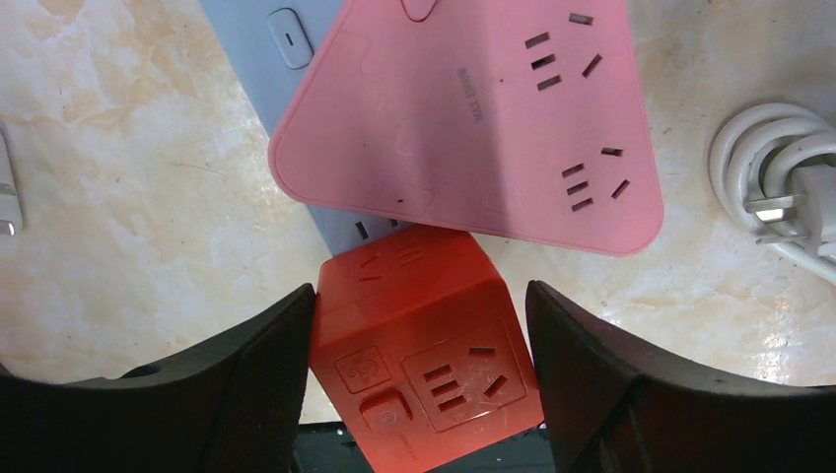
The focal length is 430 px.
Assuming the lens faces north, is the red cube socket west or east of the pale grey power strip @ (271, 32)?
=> East.
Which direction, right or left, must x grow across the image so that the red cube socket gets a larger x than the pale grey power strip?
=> Right.
